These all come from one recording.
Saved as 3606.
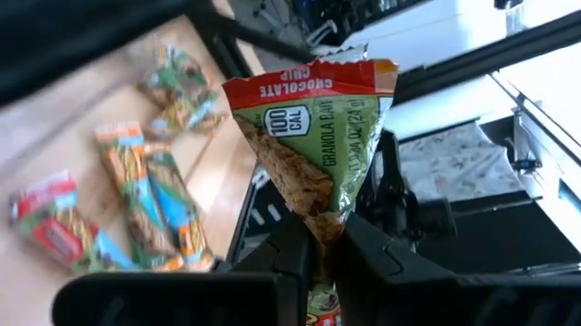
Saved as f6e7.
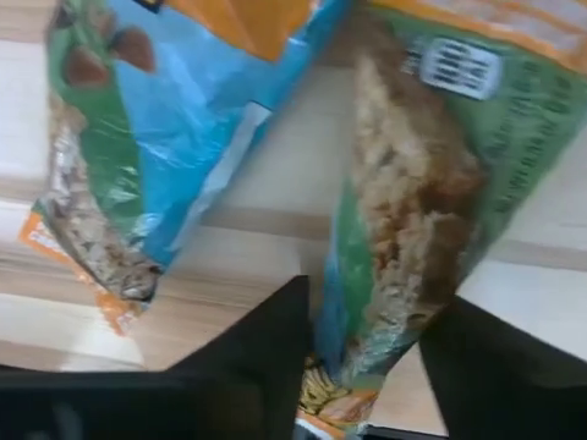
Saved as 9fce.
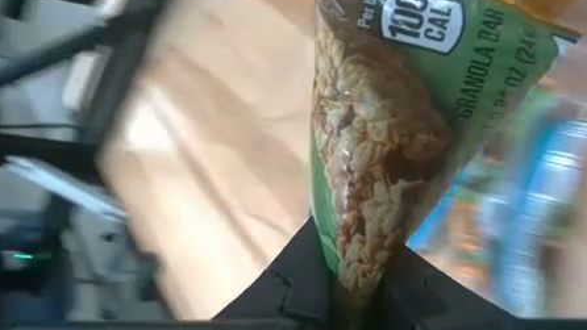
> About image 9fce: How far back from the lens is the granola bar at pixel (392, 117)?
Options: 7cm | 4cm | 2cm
7cm
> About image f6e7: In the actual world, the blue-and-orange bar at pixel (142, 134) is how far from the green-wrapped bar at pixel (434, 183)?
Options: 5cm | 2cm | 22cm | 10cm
5cm
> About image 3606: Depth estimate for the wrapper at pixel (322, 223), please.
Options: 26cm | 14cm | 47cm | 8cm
8cm
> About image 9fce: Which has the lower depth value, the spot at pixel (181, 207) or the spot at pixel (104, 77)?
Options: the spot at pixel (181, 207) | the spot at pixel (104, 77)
the spot at pixel (181, 207)
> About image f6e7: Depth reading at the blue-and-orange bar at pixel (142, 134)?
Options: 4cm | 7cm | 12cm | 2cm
7cm
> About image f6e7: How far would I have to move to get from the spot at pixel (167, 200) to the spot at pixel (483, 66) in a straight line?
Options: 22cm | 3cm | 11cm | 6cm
6cm
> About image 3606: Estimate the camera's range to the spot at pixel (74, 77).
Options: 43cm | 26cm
26cm
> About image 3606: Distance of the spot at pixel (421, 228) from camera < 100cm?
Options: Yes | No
Yes
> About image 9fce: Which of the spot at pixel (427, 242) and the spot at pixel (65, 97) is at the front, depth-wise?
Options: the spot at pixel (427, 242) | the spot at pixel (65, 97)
the spot at pixel (427, 242)
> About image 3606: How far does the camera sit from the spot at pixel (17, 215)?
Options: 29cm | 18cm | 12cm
18cm
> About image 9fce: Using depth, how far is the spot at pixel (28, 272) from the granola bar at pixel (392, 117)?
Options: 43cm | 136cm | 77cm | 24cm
77cm
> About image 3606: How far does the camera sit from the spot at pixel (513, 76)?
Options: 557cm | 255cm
255cm
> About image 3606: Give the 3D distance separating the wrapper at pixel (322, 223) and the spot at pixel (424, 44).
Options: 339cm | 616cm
339cm
